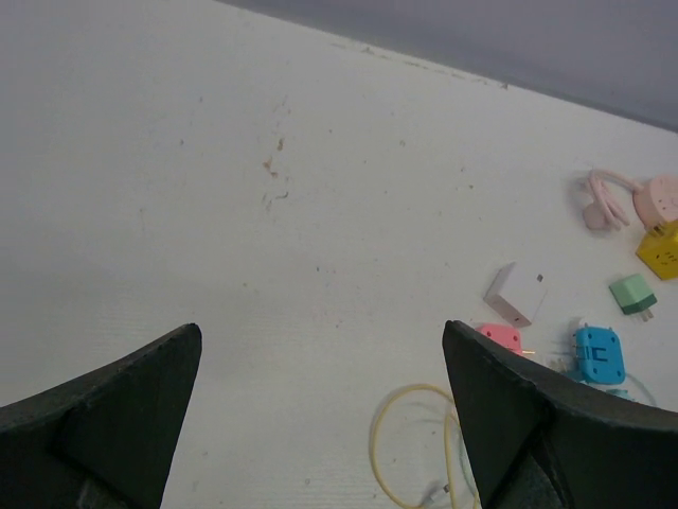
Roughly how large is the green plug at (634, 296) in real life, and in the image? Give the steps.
Physical size ≈ 6.5 cm
Endpoints: (623, 278), (648, 319)
Size in the image = √((648 - 623)² + (319 - 278)²) = 48 px
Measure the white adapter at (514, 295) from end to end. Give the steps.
Physical size ≈ 7.0 cm
Endpoints: (503, 318), (529, 267)
Size in the image = √((529 - 503)² + (318 - 267)²) = 57 px
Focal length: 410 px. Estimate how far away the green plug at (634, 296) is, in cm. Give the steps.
Distance = focal length · physical size / size in the image = 410 · 6.5 / 48 = 55.5 cm
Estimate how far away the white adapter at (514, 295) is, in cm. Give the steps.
Distance = focal length · physical size / size in the image = 410 · 7.0 / 57 = 50.4 cm
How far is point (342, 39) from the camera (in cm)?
57.1
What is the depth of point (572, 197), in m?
0.61
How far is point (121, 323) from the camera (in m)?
0.36
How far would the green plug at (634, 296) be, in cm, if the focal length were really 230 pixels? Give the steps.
Distance = focal length · physical size / size in the image = 230 · 6.5 / 48 = 31.1 cm
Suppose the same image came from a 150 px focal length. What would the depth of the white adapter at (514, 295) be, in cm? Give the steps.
Distance = focal length · physical size / size in the image = 150 · 7.0 / 57 = 18.4 cm
